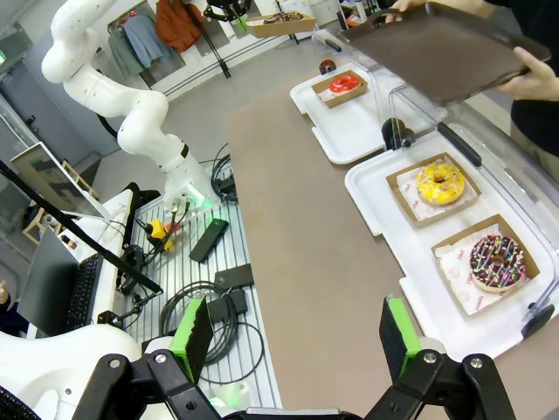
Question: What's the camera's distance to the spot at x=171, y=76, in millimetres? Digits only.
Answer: 3835

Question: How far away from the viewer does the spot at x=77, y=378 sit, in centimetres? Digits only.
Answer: 29.6

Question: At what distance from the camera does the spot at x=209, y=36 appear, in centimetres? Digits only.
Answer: 357.0

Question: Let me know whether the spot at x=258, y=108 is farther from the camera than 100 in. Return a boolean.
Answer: False

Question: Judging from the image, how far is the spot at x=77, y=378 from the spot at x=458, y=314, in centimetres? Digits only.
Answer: 52.9

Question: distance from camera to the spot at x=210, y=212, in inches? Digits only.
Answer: 40.5

